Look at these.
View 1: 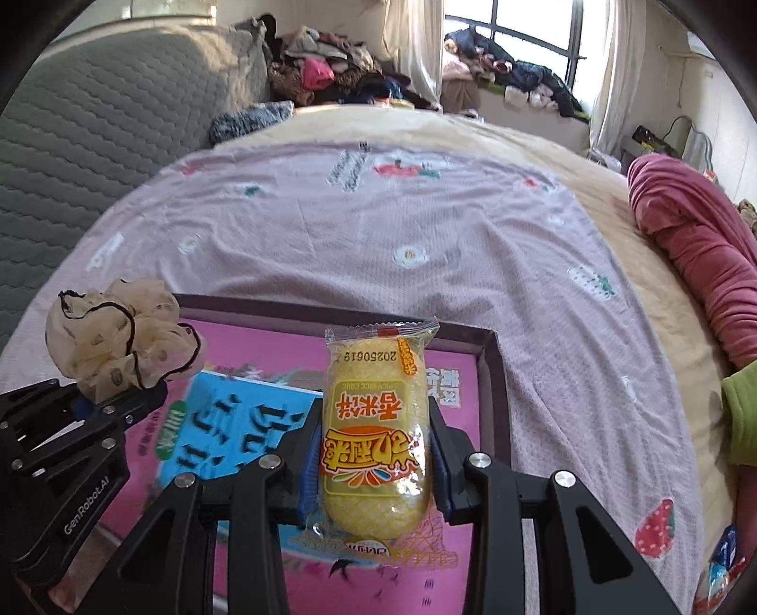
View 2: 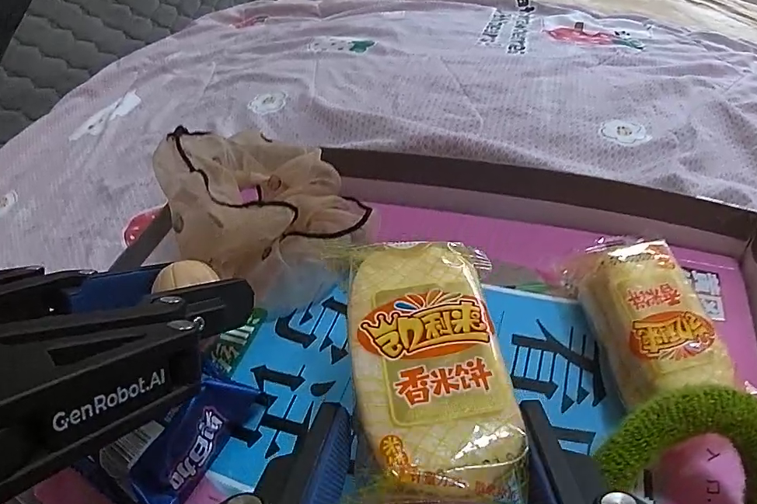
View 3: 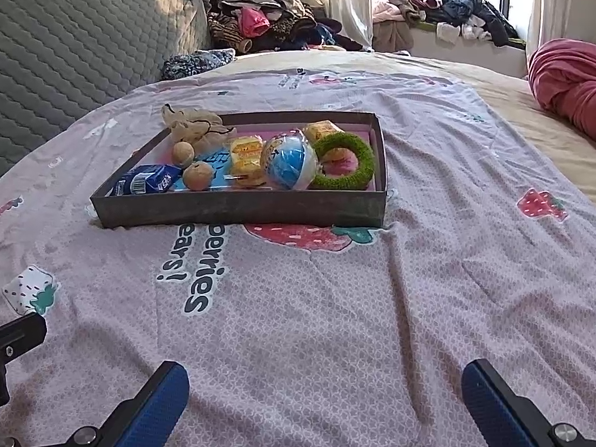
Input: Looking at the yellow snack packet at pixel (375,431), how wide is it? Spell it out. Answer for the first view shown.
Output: Thirty-seven millimetres.
